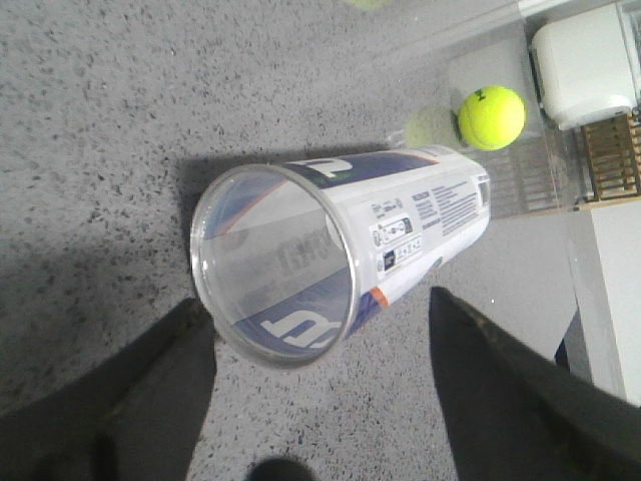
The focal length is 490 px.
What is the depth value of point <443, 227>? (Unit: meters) ~0.234 m
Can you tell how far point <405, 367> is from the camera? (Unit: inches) ~13.2 in
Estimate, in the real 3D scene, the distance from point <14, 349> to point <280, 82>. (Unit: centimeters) ~18.3 cm
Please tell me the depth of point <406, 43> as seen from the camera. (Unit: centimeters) ~43.6 cm
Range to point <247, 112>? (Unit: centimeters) ~24.4 cm
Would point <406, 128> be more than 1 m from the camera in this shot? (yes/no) no
